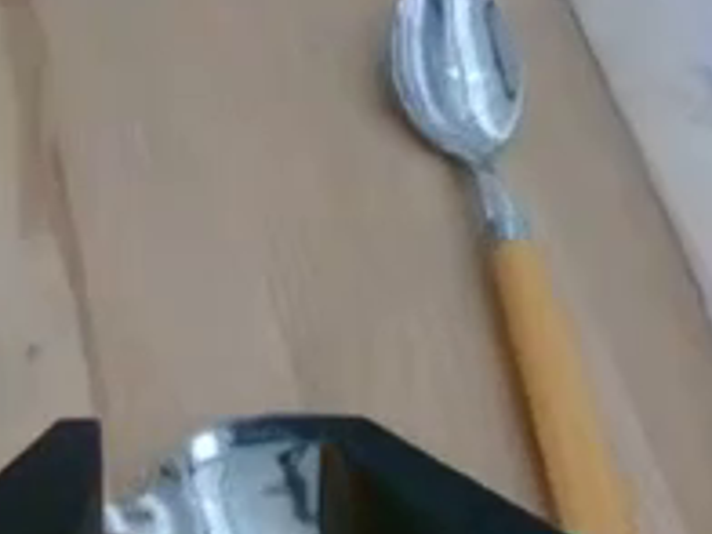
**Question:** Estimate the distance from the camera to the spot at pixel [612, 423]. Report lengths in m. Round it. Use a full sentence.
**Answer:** The z-distance from the camera to the spot at pixel [612, 423] is 0.31 m.

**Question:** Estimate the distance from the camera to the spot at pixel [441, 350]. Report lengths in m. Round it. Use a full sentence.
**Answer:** The z-distance from the camera to the spot at pixel [441, 350] is 0.30 m.

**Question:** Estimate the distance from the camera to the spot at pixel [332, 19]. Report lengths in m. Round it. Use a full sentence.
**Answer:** The z-distance from the camera to the spot at pixel [332, 19] is 0.36 m.

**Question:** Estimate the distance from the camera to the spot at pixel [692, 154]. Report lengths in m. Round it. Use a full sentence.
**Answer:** The z-distance from the camera to the spot at pixel [692, 154] is 0.39 m.

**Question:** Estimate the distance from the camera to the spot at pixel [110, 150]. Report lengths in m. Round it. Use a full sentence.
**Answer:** The z-distance from the camera to the spot at pixel [110, 150] is 0.29 m.

